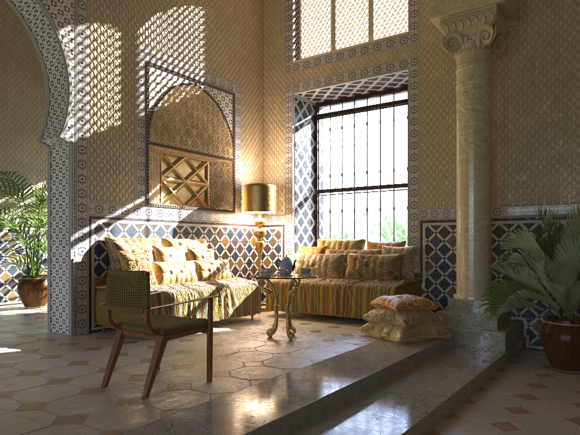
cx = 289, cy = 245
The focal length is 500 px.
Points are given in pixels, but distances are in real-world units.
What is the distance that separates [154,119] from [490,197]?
6.20m

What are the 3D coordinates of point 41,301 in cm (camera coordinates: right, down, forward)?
(-574, 128, 1157)

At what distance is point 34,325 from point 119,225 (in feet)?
8.14

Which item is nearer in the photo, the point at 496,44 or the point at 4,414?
the point at 4,414

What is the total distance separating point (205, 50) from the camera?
34.5ft

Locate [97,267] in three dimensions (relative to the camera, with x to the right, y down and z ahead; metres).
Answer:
(-3.24, 0.36, 8.42)

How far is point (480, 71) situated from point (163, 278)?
636cm

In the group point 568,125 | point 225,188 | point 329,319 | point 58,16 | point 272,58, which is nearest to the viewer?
point 58,16

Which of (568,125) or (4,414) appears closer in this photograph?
(4,414)

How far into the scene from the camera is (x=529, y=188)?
875 cm

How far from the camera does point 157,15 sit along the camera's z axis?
9.46 metres

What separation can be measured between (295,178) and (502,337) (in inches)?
231

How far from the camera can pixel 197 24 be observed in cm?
1032

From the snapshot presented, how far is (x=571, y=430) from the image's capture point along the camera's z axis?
16.2 feet

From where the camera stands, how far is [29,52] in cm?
1258

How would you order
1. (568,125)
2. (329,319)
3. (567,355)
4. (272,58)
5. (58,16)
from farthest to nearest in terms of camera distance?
(272,58) → (329,319) → (568,125) → (58,16) → (567,355)

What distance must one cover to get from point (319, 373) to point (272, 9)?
9.52 m

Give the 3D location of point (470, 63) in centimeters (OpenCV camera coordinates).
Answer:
(303, -305, 843)

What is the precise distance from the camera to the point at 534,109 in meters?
8.71

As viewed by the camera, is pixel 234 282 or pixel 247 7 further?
pixel 247 7

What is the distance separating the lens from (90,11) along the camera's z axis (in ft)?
27.3

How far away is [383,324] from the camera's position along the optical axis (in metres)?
7.84

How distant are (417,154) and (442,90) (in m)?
1.27
